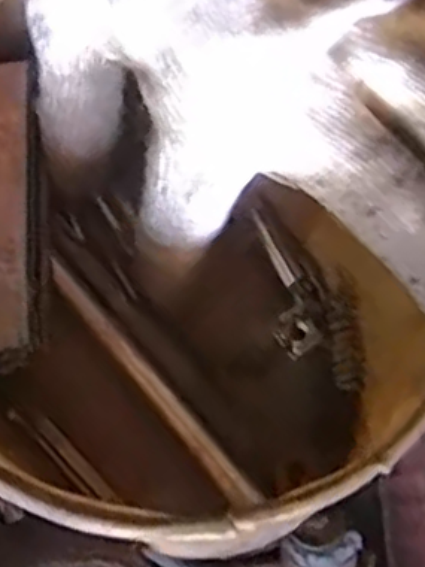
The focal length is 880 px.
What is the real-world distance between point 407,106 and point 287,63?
0.121ft

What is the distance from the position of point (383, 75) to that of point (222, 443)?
11.6 cm

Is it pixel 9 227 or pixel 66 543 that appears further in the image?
pixel 9 227

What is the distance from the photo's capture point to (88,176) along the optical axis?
30.0cm

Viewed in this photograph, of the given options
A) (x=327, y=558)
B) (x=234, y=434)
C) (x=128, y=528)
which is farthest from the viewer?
(x=327, y=558)

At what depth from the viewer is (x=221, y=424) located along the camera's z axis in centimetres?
26.8

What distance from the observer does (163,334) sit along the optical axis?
277 millimetres

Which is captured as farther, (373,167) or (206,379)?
(206,379)

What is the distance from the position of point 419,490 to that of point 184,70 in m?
0.375

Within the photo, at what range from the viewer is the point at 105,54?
0.247 metres

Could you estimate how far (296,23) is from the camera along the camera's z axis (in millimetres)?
225

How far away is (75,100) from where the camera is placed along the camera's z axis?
0.259 metres

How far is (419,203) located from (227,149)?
2.08 inches

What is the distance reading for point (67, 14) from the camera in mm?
239

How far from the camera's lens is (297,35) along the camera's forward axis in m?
0.226

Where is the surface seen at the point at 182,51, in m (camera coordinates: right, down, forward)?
(-0.008, -0.059, 0.219)

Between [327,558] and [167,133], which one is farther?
[327,558]

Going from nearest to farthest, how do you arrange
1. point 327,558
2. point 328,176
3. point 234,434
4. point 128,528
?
point 128,528 → point 328,176 → point 234,434 → point 327,558

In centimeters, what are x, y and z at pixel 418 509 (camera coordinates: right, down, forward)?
(11.9, 13.0, 52.8)

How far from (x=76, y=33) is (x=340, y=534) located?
0.240 m

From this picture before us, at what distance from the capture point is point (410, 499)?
21.09 inches

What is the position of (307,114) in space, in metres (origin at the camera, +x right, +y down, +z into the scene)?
(0.026, -0.046, 0.237)

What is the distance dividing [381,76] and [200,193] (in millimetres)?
59
